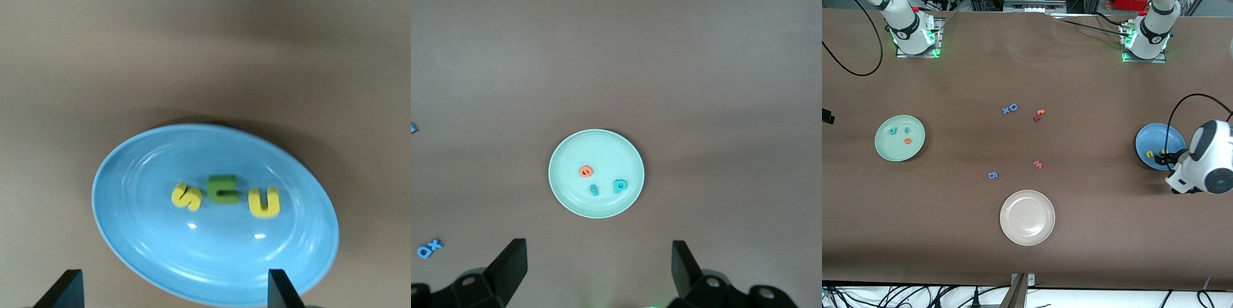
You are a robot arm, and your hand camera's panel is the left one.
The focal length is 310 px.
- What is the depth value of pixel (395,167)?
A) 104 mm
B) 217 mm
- B)
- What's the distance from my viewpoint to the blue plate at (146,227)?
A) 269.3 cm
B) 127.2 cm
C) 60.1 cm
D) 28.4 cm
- D)
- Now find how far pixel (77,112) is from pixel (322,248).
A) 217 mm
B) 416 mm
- A)
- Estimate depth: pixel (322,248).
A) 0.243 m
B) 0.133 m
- A)
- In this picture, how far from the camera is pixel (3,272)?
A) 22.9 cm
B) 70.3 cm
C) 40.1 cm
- C)
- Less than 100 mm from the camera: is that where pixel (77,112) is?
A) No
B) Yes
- A)
